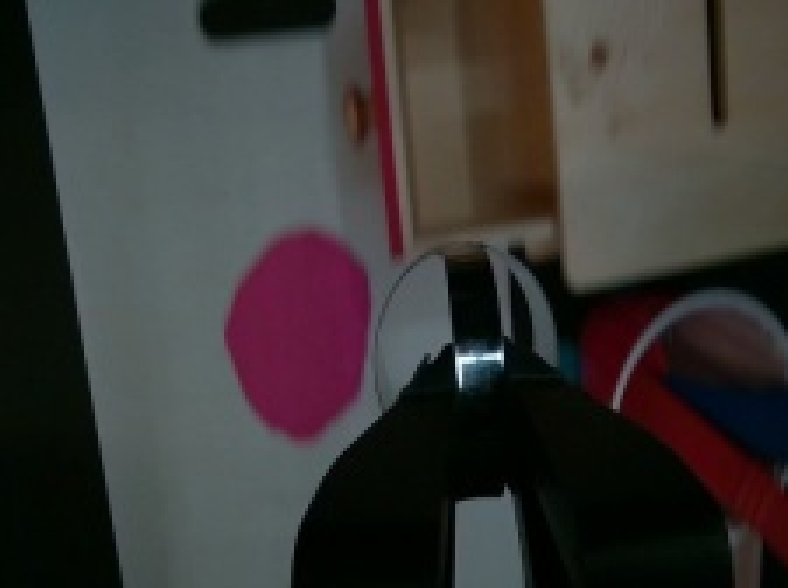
Question: How wide must the gripper open to fit around the dough in inches? A rough figure will do.
Answer: 3

Question: Measure the straight-line distance from the dough at (302, 323) to the open drawer at (457, 78). (in inches) A rough figure will do.
Answer: 6

